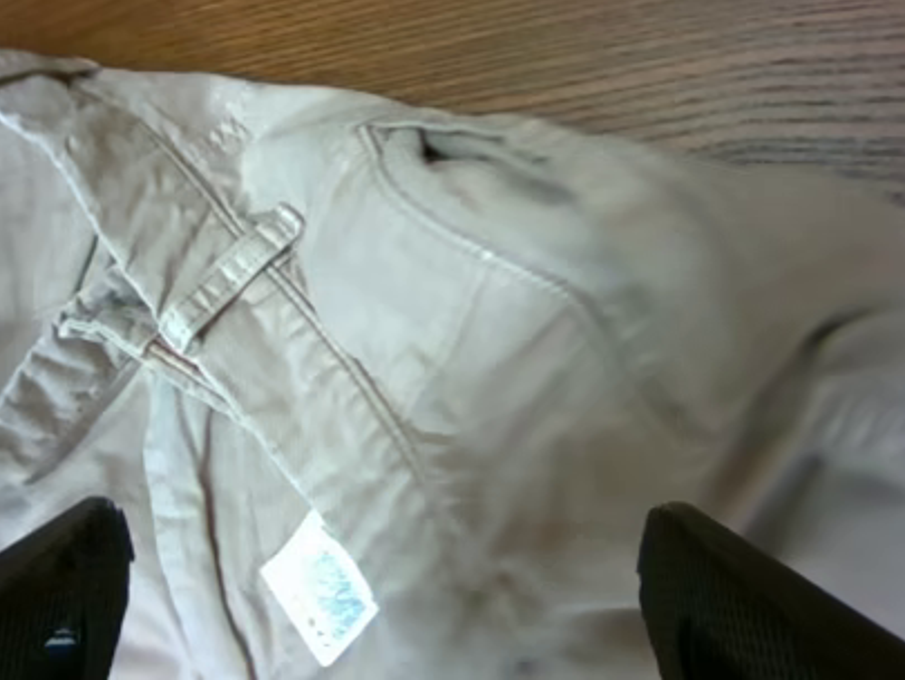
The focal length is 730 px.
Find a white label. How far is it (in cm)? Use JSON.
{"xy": [311, 575], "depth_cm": 22.2}
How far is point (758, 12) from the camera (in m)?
0.193
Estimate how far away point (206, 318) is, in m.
0.218
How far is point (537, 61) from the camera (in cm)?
21.8
